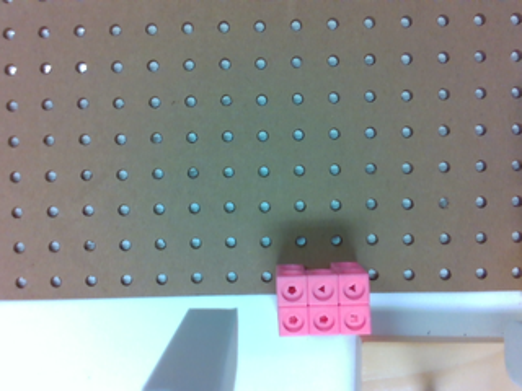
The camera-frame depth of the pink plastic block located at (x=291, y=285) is 32 centimeters.
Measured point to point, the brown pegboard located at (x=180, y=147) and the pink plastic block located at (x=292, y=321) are 14 centimeters apart.
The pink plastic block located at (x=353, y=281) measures 2 centimeters across.
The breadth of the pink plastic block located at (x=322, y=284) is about 2 centimeters.
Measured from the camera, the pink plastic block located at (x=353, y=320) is 32 centimeters away.
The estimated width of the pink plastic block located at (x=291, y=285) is 2 centimeters.
